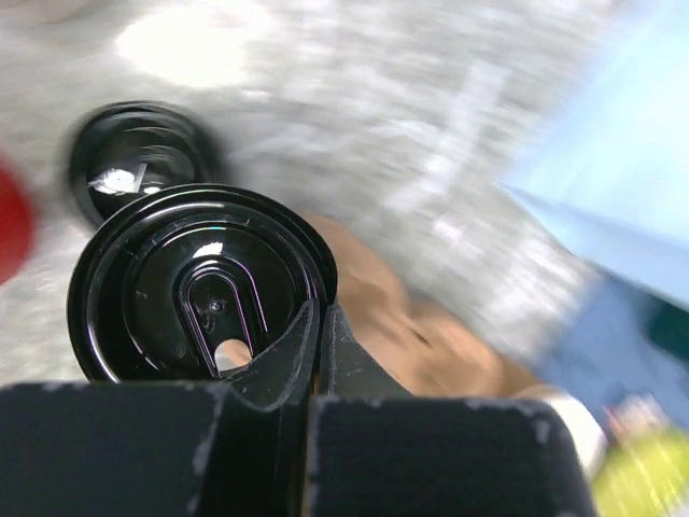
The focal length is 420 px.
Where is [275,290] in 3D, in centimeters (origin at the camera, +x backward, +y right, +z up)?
(-15.6, -2.5, -1.1)

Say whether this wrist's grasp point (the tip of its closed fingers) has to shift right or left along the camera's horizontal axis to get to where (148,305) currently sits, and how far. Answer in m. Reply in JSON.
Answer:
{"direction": "left", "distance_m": 0.063}

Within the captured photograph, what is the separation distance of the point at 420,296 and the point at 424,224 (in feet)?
0.21

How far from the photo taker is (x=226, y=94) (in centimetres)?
26.8

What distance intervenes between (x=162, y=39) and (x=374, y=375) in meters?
0.25

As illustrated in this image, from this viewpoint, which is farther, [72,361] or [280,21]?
[72,361]

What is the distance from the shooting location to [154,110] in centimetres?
23.6

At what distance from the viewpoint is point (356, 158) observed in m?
0.31

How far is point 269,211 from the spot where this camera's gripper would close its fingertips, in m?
0.04

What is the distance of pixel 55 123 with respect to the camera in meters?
0.25

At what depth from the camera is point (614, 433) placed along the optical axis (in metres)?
0.50

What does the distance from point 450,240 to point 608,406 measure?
312 millimetres

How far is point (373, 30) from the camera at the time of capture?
27.9 cm

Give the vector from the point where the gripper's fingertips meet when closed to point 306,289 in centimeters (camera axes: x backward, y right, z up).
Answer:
(-0.6, -0.8, 0.7)

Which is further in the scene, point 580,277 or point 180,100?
point 580,277

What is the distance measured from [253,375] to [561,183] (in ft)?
0.87

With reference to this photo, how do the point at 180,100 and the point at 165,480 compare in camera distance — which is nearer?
the point at 165,480

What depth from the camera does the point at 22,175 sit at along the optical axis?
253mm

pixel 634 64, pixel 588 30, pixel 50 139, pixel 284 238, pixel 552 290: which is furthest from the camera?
pixel 552 290

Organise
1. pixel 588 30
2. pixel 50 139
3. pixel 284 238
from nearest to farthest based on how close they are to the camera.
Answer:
pixel 284 238
pixel 50 139
pixel 588 30

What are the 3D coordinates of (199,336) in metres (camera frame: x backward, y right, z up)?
(-0.151, -0.052, -0.027)

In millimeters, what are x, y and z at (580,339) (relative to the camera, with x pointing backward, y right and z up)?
(-432, 246, -81)

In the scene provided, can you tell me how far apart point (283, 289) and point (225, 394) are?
119 mm

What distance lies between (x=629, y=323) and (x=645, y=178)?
0.909ft

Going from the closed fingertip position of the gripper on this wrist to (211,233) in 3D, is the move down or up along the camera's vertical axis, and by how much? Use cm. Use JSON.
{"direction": "up", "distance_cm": 2.8}

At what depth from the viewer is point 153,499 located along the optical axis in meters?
0.03

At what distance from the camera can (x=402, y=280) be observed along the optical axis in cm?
35.3
